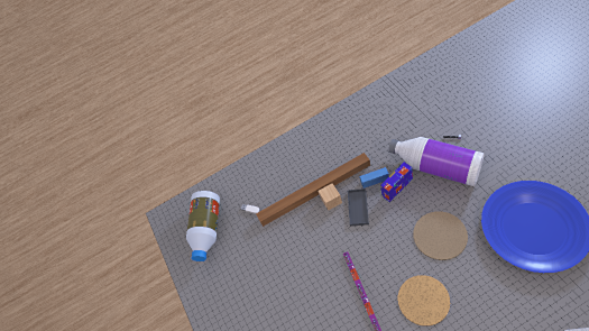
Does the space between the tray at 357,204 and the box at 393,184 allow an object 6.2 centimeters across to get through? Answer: No
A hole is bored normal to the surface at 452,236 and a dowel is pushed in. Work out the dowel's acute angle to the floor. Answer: 90 degrees
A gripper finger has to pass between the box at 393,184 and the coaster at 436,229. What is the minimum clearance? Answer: 6.9 centimeters
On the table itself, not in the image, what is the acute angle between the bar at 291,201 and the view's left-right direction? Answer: 28 degrees
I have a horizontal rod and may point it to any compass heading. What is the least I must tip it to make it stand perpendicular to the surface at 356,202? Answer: 89 degrees
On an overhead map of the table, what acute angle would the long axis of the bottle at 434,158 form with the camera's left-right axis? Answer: 26 degrees
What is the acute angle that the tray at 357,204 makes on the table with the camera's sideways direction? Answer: 90 degrees
